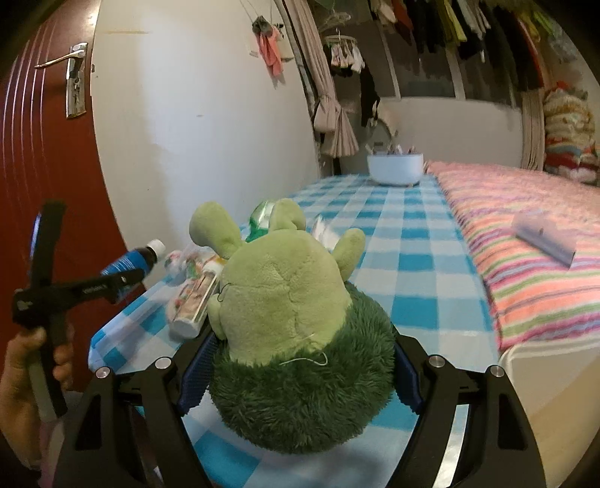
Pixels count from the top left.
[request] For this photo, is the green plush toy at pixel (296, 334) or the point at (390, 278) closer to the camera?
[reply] the green plush toy at pixel (296, 334)
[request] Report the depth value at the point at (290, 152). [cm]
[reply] 130.0 cm
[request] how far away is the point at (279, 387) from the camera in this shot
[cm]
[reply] 7.3 cm
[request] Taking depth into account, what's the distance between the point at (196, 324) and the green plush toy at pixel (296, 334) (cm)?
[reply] 16.2 cm
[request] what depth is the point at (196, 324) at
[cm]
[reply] 20.3 cm
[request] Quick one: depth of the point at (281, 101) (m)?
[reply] 1.162 m
